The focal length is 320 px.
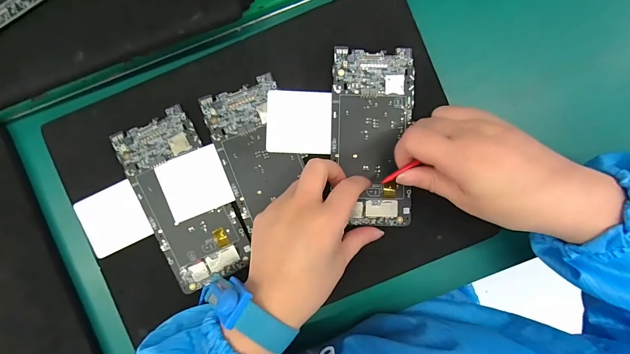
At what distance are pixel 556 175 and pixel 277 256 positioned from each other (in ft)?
0.62

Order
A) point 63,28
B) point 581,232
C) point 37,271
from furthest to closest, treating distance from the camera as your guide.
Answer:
point 37,271
point 63,28
point 581,232

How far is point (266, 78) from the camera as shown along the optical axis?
288mm

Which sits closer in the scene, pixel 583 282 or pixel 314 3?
pixel 583 282

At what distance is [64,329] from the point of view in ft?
0.97

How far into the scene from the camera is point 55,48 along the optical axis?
23.9 cm

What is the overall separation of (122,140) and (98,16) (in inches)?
3.89

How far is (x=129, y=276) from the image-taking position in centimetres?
30.3

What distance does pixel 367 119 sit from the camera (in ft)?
0.94

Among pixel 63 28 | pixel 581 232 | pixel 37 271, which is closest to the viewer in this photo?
pixel 581 232

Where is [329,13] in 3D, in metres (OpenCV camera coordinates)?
(0.013, -0.148, 0.292)

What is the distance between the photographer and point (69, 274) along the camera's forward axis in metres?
0.30

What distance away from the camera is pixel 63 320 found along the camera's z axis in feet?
0.96

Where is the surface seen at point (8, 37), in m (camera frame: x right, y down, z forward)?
(-0.224, -0.102, 0.236)

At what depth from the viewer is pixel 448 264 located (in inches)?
11.97

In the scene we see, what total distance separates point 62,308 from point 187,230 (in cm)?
13.5

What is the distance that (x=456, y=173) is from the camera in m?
0.22

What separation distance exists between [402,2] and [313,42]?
0.09 m

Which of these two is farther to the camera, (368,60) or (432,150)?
(368,60)

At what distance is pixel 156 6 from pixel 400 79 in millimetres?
205

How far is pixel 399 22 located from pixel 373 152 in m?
0.12

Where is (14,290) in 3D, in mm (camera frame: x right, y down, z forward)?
(-276, 105, 297)

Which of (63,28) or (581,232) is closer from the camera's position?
(581,232)
